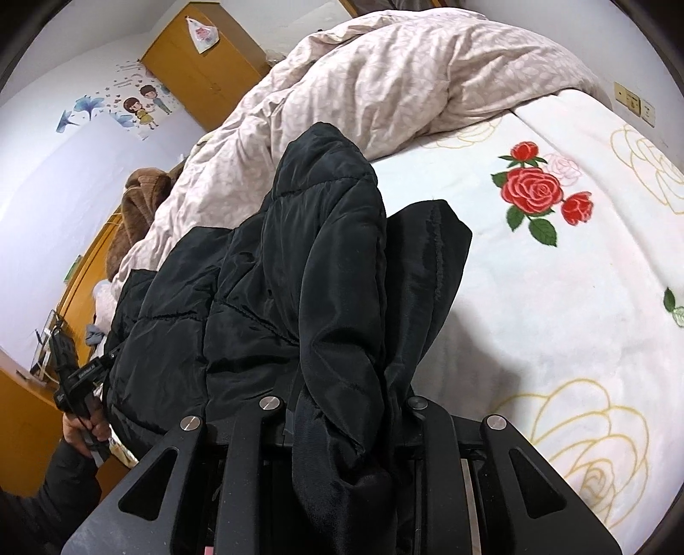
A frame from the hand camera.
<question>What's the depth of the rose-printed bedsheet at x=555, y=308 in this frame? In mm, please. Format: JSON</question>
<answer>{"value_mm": 186}</answer>
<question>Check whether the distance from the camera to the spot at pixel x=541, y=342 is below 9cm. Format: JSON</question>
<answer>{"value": false}</answer>
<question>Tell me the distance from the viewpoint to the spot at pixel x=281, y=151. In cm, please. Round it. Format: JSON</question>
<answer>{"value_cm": 52}</answer>
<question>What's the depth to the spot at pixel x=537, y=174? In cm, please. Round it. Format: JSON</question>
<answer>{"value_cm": 26}</answer>
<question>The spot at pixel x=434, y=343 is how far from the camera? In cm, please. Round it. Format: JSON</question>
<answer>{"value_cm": 25}</answer>
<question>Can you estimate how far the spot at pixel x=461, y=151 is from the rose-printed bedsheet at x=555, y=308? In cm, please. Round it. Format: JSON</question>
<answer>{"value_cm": 31}</answer>
